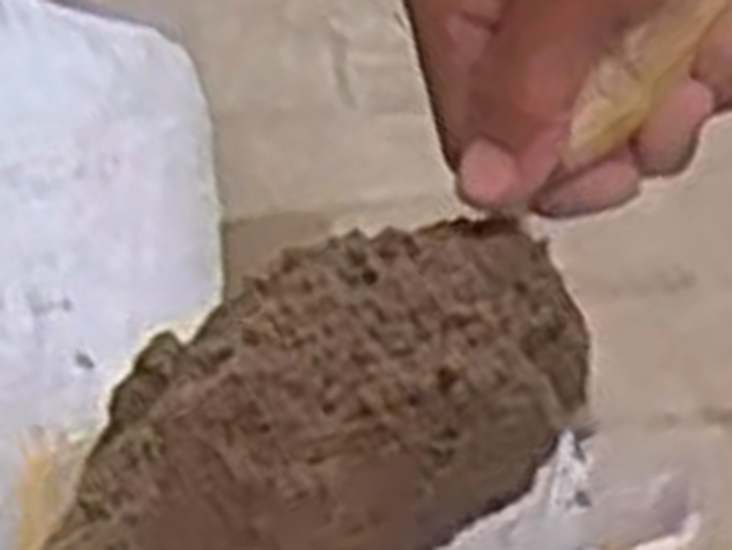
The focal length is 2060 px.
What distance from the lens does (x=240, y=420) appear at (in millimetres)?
442

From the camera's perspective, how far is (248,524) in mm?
452

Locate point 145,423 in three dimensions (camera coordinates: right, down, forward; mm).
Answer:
(-50, 33, 464)

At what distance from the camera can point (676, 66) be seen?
50.8cm

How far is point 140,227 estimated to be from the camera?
119.4 centimetres

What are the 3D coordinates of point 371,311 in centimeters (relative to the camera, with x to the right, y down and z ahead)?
(0.1, 0.8, 46.4)

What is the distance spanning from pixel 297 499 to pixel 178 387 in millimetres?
38

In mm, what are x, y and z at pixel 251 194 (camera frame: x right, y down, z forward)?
(-76, -54, 1377)

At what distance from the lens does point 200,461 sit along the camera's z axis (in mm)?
443

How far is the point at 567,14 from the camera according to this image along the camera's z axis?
0.479 m

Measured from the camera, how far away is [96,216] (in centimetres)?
118.2

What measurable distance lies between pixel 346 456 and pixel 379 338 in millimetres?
28

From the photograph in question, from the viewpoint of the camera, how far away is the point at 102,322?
3.673 feet

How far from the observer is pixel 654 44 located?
50.4 cm
